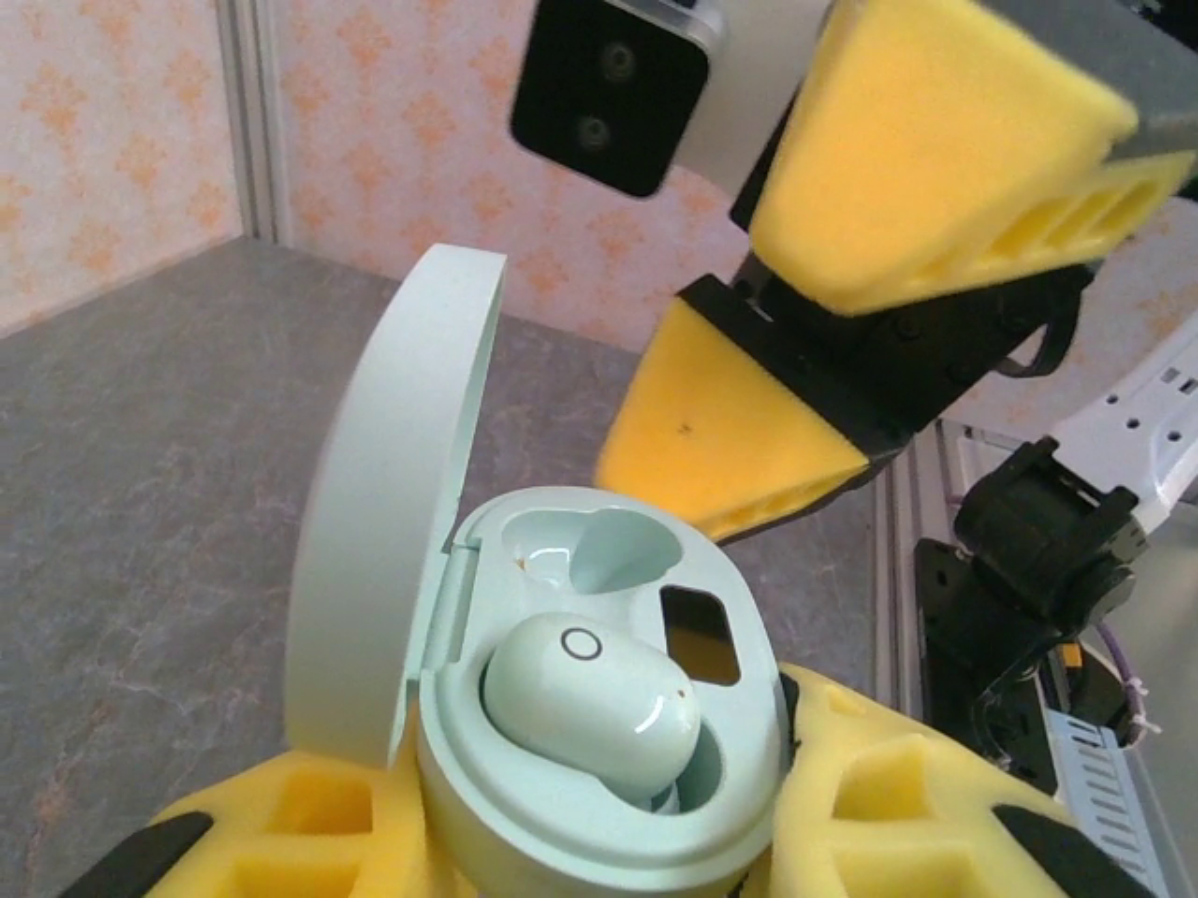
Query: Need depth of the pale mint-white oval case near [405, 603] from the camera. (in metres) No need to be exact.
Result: about 0.06 metres
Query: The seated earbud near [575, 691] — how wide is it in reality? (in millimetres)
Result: about 13 millimetres
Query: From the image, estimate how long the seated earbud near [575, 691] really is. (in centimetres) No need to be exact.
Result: about 2 centimetres
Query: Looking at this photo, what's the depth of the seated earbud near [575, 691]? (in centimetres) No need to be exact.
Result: about 7 centimetres
